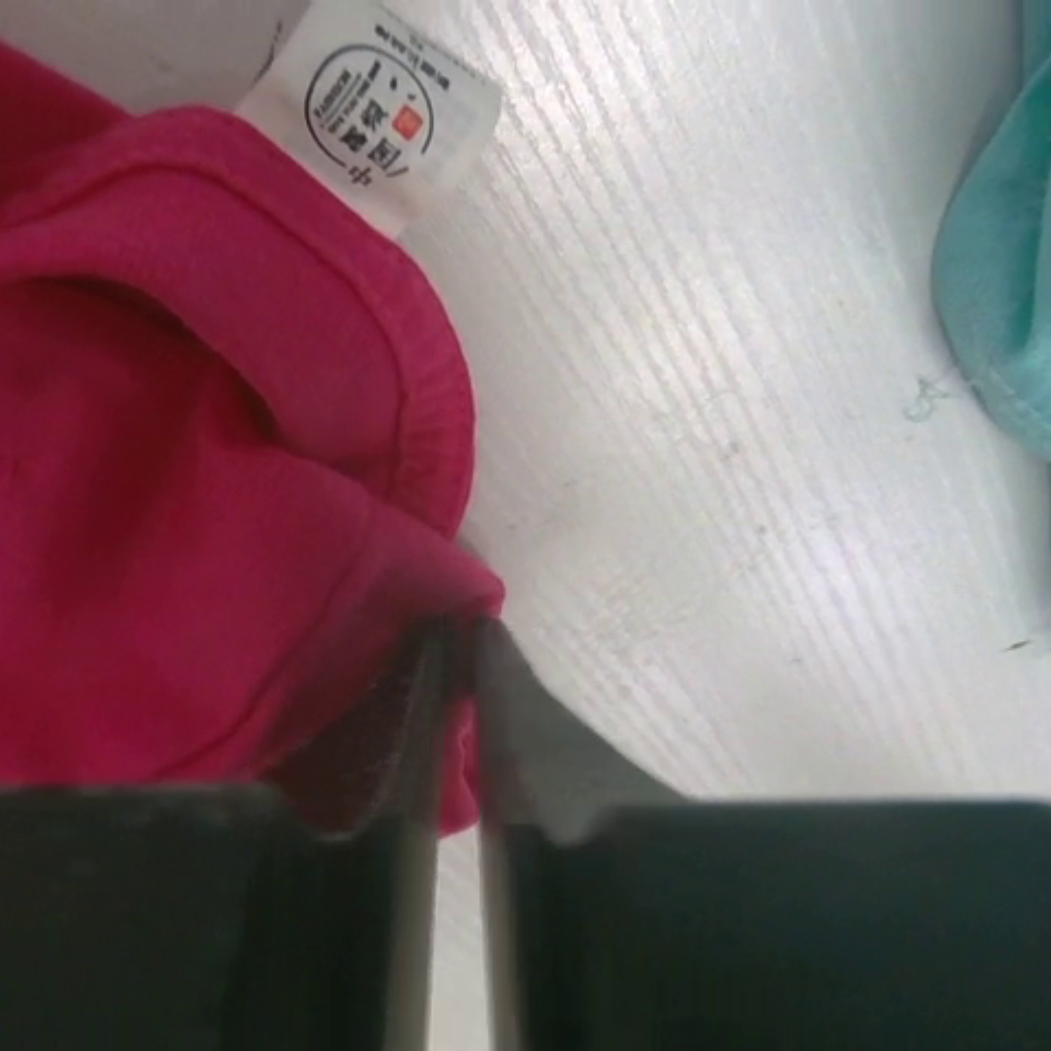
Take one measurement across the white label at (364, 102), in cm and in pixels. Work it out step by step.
Real span: about 2.6 cm
Endpoints: (287, 45), (459, 173)
Span in pixels = sqrt((459 - 287)^2 + (173 - 45)^2) = 214 px
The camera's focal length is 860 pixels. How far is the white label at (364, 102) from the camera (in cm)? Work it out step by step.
Distance = focal length * real span / span in pixels = 860 * 2.6 / 214 = 10.4 cm
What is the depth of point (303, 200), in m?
0.111
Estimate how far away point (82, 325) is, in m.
0.116
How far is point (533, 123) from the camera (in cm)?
11.4
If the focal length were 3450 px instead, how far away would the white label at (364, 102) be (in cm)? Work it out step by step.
Distance = focal length * real span / span in pixels = 3450 * 2.6 / 214 = 41.9 cm
